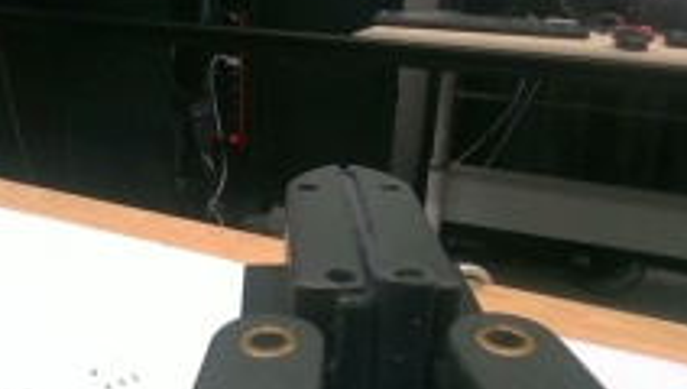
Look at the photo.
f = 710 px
**Question:** Find the distance between the spot at pixel [507, 95] and the camera.
**Answer:** Its depth is about 6.9 feet.

**Question:** What distance is the spot at pixel [14, 277] from the camera at?
**Answer:** Roughly 1.5 feet.

**Question:** Can you measure the spot at pixel [374, 277] to the spot at pixel [678, 273]?
**Answer:** Looks like 8.1 feet.

**Question:** Is the spot at pixel [374, 277] further back in the scene than the spot at pixel [610, 37]? Reply YES or NO.
**Answer:** NO

**Question:** Give the depth of the spot at pixel [280, 280] relative to the camera.
**Answer:** 0.3 feet or so.

**Question:** What's the depth of the spot at pixel [153, 76] in this frame?
**Answer:** The camera is 5.5 feet from the spot at pixel [153, 76].

